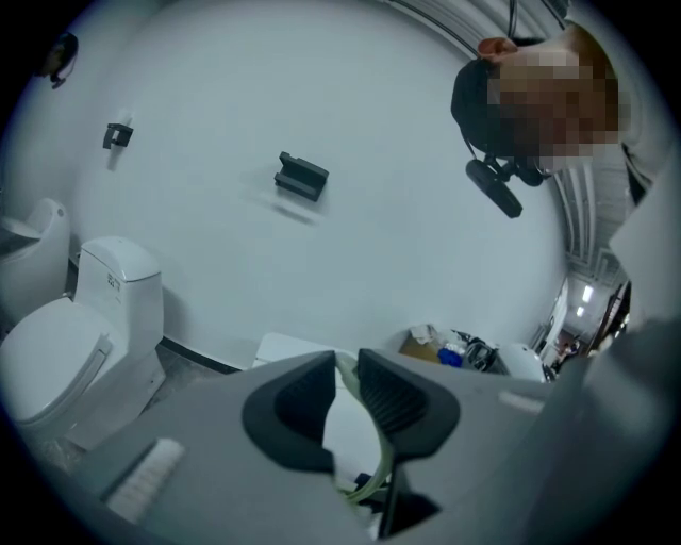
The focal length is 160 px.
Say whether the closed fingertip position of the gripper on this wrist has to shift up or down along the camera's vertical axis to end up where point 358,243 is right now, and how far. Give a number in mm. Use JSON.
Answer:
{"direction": "up", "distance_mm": 174}

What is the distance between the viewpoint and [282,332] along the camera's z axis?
2.336 ft

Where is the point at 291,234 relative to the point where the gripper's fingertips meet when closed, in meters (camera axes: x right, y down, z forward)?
(-0.217, -0.201, 0.487)

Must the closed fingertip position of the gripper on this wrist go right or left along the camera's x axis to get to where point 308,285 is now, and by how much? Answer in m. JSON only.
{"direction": "left", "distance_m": 0.163}

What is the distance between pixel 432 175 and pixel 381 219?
33.5cm

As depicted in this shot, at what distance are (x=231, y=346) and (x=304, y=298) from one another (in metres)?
0.500

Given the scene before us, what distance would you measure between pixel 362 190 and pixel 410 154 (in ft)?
0.917

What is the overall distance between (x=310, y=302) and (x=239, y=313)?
0.339 meters

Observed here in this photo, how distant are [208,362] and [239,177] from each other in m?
0.986

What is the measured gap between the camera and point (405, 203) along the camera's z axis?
24.78 inches

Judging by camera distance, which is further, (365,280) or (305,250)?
(365,280)

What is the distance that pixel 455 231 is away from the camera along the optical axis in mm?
704

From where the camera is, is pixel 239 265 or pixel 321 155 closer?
pixel 321 155

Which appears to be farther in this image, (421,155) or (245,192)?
(421,155)

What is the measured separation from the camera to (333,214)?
0.601m

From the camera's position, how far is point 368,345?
818 mm

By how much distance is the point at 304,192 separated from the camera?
1.649ft

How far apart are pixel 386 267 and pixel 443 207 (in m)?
0.405

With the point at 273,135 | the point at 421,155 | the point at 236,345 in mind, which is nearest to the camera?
the point at 273,135

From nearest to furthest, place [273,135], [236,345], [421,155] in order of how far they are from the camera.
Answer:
[273,135] → [421,155] → [236,345]

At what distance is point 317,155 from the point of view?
0.526 m

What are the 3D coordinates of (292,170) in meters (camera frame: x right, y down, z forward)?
(-0.192, -0.373, 0.512)

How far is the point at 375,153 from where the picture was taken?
0.552 meters

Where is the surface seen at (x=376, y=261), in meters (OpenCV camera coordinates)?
(0.137, -0.048, 0.683)

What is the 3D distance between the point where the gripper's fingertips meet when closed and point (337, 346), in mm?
755

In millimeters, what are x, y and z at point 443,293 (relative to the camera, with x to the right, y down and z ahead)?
(545, 115, 798)

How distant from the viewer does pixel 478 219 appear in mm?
708
